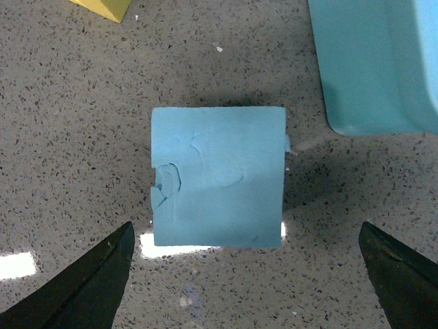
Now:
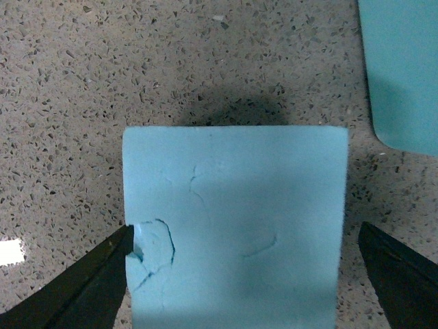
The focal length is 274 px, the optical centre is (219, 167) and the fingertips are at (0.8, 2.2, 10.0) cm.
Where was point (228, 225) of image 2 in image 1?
[214, 167]
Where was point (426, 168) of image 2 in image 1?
[369, 151]
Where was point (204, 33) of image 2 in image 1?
[205, 55]
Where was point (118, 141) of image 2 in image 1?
[142, 130]
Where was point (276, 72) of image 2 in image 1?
[256, 81]
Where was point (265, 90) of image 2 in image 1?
[248, 93]
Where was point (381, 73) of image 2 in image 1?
[327, 80]
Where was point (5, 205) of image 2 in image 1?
[59, 177]
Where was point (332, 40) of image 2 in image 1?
[296, 58]
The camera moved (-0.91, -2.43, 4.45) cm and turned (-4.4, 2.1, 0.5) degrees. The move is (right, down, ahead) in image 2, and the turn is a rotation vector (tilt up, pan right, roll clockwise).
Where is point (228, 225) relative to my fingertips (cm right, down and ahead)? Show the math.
In image 1: (214, 167)
Lens distortion: small
With the camera's turn undone = (214, 167) rotated by (4.4, -2.1, -0.5) degrees = (204, 146)
Shift in y = 146 - 225 = -79 px
Pixels from centre = 146 - 167 = -21 px
Depth = (focal length × move down - pixels from centre × move ahead) / shift = (274 × (-2.43) - (-21) × 4.45) / (-79) = (-665.82 - (-93.45)) / (-79) = -572.37 / (-79) = 7.2 cm
Right of the camera = (x - centre x) × depth / focal length = (228 - 219) × 7.2 / 274 = 0.2 cm
Down from the camera = (y - centre y) × depth / focal length = (225 - 167) × 7.2 / 274 = 1.5 cm
Offset = (right, down, depth) - fingertips = (0.2, 1.5, 7.2) - (0.8, 2.2, 10.0) = (-0.6, -0.7, -2.8) cm
Between the fingers? no
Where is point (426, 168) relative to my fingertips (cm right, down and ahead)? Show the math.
In image 1: (369, 151)
Lens distortion: small
With the camera's turn undone = (369, 151) rotated by (4.4, -2.1, -0.5) degrees = (357, 129)
Shift in x = 357 - 426 = -69 px
Pixels from centre = 357 - 219 = 138 px
Depth = (focal length × move right - pixels from centre × move ahead) / shift = (274 × (-0.91) - 138 × 4.45) / (-69) = (-249.34 - 614.1) / (-69) = -863.44 / (-69) = 12.5 cm
Right of the camera ≈ 9.6 cm
Down from the camera ≈ 0.1 cm
Offset = (right, down, depth) - fingertips = (9.6, 0.1, 12.5) - (0.8, 2.2, 10.0) = (8.8, -2.1, 2.5) cm
Between the fingers? no
